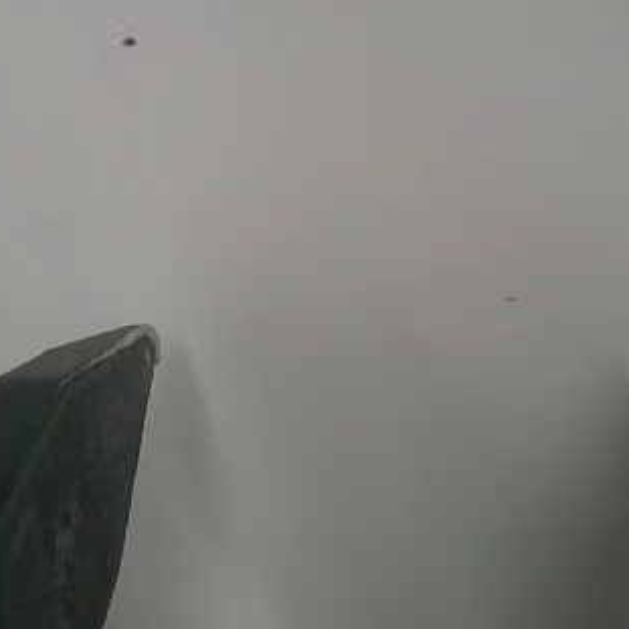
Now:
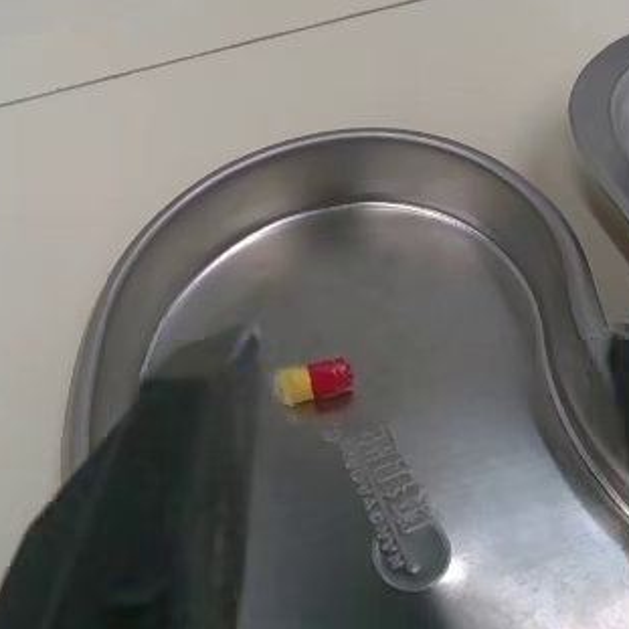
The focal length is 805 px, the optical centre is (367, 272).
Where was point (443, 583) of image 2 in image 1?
out of view
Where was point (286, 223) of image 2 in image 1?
out of view
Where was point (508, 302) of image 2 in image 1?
out of view
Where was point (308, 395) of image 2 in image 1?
out of view
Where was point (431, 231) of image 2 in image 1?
out of view
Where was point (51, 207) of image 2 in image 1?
out of view
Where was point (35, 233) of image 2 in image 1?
out of view
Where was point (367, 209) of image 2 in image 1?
out of view
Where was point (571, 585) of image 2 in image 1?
out of view
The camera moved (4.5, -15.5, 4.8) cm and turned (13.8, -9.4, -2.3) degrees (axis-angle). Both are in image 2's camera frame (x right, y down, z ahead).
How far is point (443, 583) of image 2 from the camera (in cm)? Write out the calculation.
Same point in image 1: out of view, so can't triangulate
Depth ≈ 15.4 cm
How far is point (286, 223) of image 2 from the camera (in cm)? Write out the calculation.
Same point in image 1: out of view, so can't triangulate
Depth ≈ 20.7 cm
